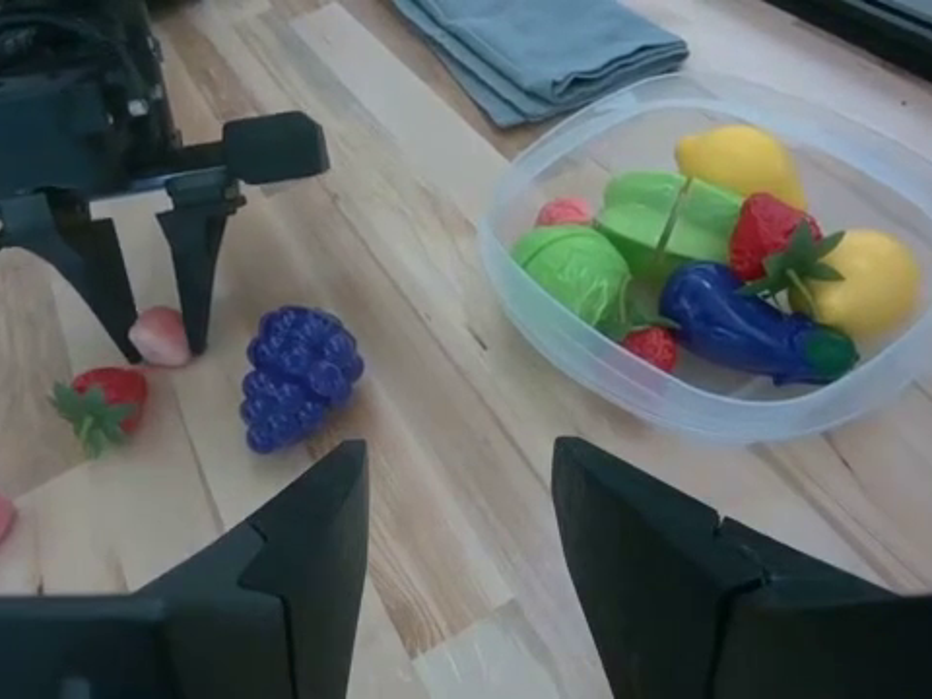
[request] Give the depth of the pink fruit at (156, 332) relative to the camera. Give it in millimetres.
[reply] Roughly 298mm.
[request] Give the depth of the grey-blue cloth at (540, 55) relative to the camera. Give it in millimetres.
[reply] Roughly 401mm.
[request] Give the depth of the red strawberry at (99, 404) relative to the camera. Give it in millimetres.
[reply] Roughly 279mm.
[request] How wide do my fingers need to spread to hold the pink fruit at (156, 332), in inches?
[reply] Roughly 1in.
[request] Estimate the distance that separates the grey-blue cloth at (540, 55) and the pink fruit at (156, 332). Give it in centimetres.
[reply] Roughly 29cm.
